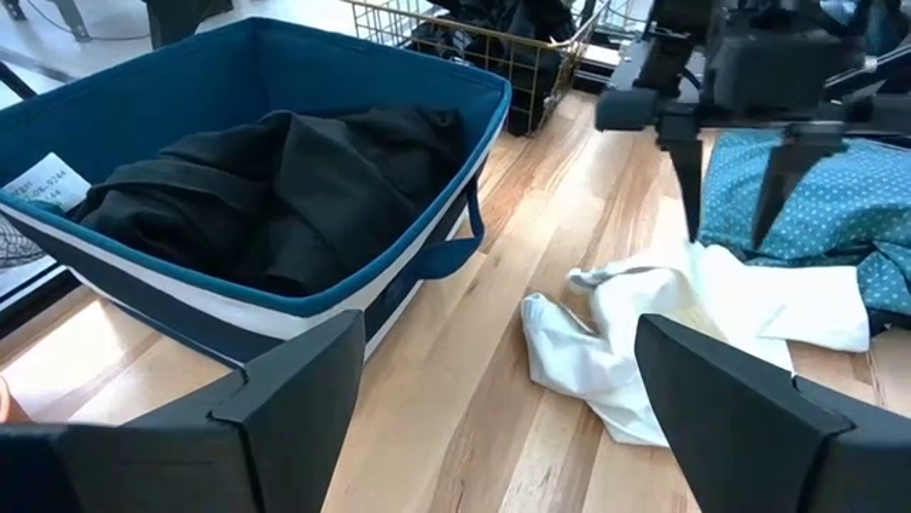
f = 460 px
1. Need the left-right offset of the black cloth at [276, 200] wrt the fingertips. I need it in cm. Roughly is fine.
left by 15
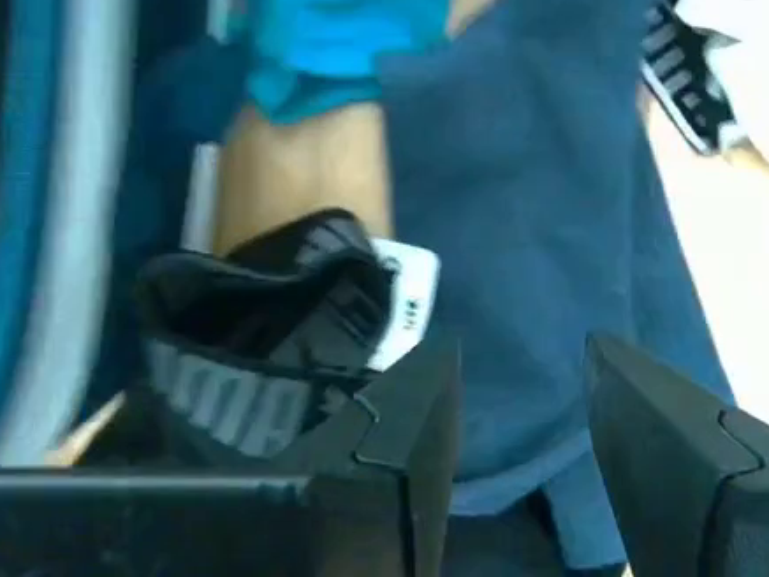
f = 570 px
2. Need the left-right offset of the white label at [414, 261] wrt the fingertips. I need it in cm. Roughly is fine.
left by 3
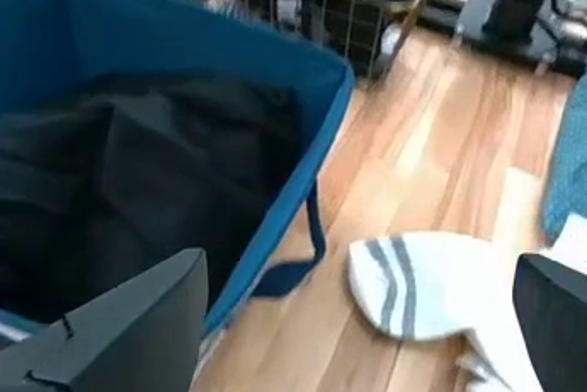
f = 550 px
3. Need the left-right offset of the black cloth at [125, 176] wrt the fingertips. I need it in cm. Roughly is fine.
left by 14
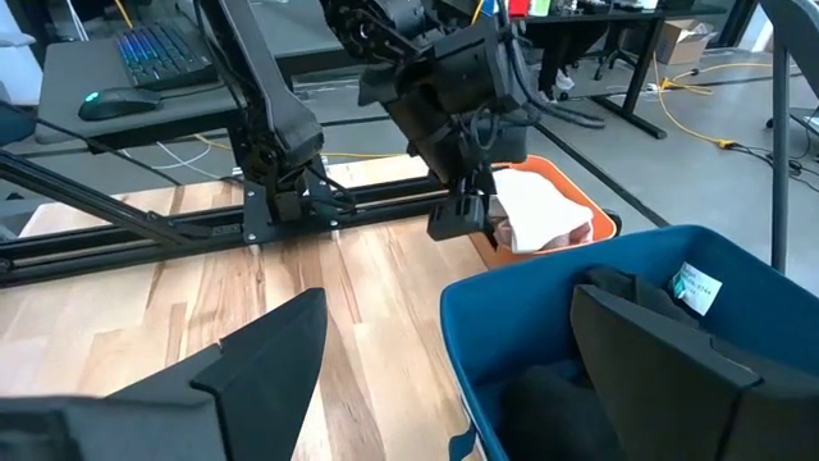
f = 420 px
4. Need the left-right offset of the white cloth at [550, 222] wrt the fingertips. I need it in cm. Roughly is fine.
right by 14
